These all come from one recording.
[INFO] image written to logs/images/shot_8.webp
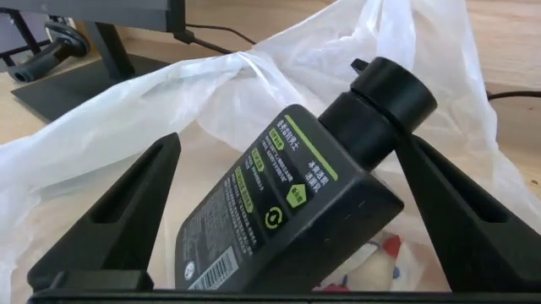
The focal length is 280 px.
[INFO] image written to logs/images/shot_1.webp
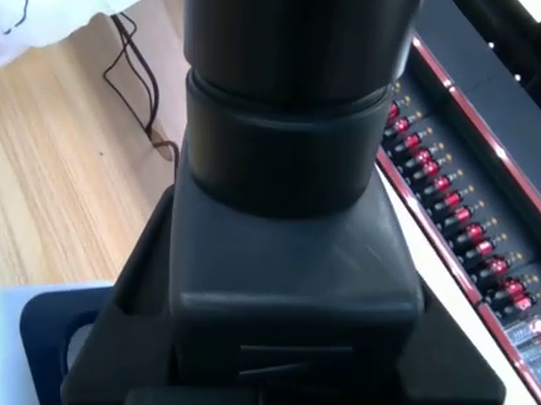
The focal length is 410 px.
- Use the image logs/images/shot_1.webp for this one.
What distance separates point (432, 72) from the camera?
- 72.5 inches
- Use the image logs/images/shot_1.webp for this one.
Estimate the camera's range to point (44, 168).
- 9.6 inches
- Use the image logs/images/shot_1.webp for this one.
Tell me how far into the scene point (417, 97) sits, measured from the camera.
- 73.2 inches
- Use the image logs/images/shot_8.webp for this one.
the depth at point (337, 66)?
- 6.8 inches
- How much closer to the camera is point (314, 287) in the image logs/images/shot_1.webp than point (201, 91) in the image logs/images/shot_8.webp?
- 4.6 inches
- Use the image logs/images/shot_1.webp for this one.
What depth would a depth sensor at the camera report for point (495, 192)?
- 67.3 inches
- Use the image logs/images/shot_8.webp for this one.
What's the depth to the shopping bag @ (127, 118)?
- 6.3 inches
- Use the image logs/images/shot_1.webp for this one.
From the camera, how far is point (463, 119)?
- 68.8 inches
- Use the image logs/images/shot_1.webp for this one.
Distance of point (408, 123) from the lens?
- 71.4 inches
